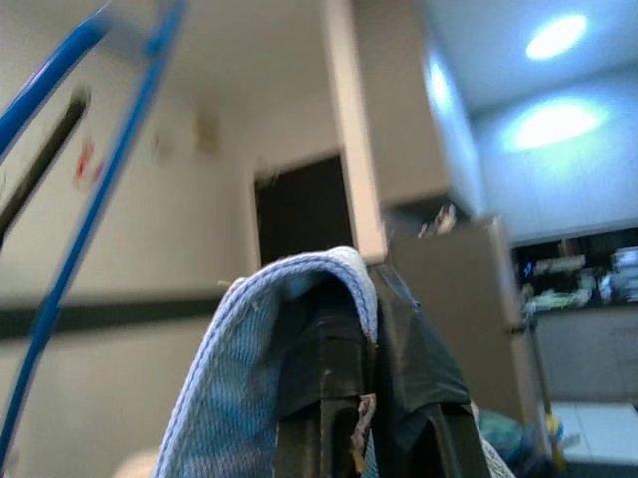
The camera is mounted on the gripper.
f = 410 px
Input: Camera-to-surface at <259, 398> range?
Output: 0.080 meters
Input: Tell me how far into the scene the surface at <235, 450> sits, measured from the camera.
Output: 0.080 meters
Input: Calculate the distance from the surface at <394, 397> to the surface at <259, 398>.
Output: 0.030 meters
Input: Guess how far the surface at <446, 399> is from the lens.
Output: 0.062 meters
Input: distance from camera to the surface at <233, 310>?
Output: 0.075 meters
